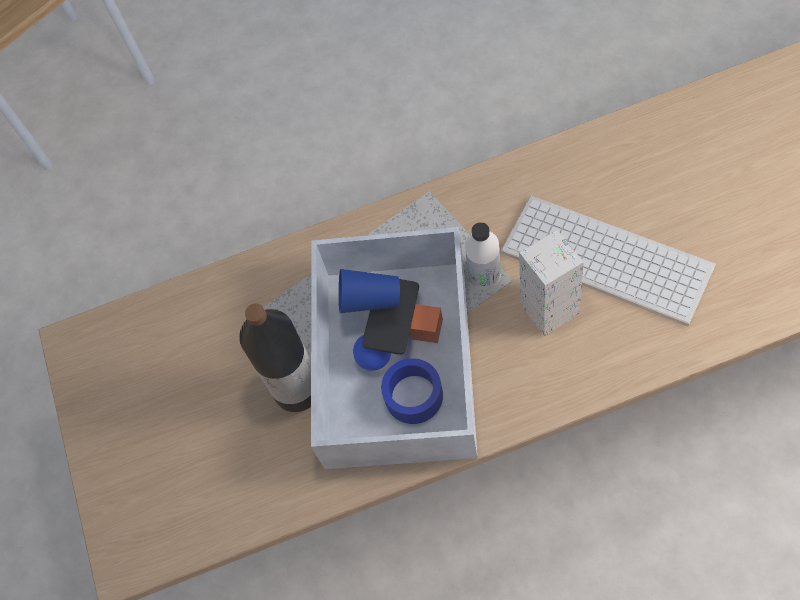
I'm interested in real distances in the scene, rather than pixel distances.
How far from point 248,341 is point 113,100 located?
163.2 cm

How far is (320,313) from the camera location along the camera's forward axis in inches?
71.13

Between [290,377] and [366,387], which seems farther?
[366,387]

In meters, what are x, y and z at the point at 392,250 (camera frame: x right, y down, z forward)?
(-0.013, -0.088, 1.856)

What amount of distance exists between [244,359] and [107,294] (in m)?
0.955

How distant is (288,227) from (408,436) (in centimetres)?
118.9

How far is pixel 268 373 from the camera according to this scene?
65.53 inches

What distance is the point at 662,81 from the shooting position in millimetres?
2789

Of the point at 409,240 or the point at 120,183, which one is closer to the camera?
the point at 409,240

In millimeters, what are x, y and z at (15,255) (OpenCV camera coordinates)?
(-1030, -119, 2787)

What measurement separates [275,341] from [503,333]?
446 millimetres

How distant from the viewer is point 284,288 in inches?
76.21

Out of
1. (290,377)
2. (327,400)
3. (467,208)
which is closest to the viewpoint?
(290,377)

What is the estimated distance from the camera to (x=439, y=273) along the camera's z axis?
1906 mm

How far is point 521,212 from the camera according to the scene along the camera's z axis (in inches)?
76.12

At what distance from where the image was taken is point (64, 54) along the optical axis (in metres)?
3.088

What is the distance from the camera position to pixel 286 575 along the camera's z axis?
2.316 meters
